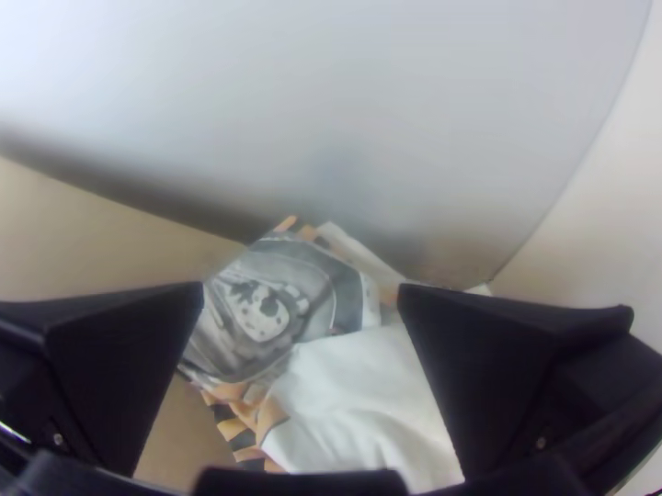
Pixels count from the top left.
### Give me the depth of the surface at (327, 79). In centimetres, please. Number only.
40.8

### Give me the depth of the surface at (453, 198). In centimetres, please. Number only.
55.0

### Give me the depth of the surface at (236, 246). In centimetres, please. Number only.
38.0

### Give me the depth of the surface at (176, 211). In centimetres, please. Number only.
59.6

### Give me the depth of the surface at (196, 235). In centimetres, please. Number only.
37.0

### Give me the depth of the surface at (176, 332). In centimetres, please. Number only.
8.5

